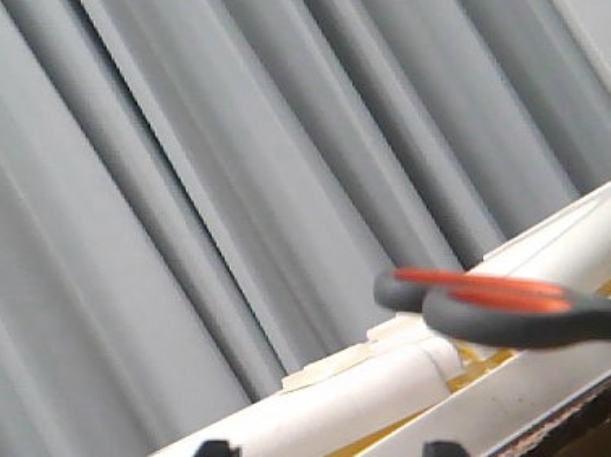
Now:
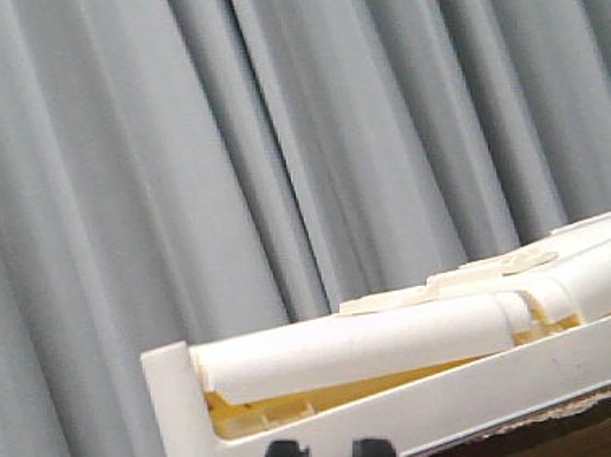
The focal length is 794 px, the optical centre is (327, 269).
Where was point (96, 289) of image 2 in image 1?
[43, 415]
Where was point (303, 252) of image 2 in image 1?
[249, 328]
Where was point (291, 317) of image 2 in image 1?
[252, 396]
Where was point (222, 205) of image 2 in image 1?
[157, 300]
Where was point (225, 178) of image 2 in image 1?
[155, 271]
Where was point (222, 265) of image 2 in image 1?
[169, 360]
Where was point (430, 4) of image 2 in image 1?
[323, 59]
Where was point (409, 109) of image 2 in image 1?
[326, 163]
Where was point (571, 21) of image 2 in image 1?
[463, 48]
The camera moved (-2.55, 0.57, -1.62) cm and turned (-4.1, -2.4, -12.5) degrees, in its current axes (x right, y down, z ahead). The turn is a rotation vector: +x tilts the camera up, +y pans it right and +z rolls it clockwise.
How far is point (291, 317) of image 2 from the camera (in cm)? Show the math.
Same point in image 1: (252, 396)
Lens distortion: small
With the camera's turn undone = (252, 396) rotated by (4.1, 2.4, 12.5) degrees = (266, 323)
Disparity in x = 266 - 291 = -25 px
Pixels from centre = 266 - 327 = -61 px
Depth = (focal length × move right - pixels from centre × move ahead) / disparity = (794 × (-2.55) - (-61) × (-1.62)) / (-25) = (-2024.7 - 98.82) / (-25) = -2123.52 / (-25) = 84.9 cm
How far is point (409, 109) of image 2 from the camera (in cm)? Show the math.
Same point in image 1: (326, 163)
Lens distortion: small
With the camera's turn undone = (326, 163) rotated by (4.1, 2.4, 12.5) degrees = (389, 111)
Disparity in x = 389 - 409 = -20 px
Pixels from centre = 389 - 327 = 62 px
Depth = (focal length × move right - pixels from centre × move ahead) / disparity = (794 × (-2.55) - 62 × (-1.62)) / (-20) = (-2024.7 - (-100.44)) / (-20) = -1924.26 / (-20) = 96.2 cm
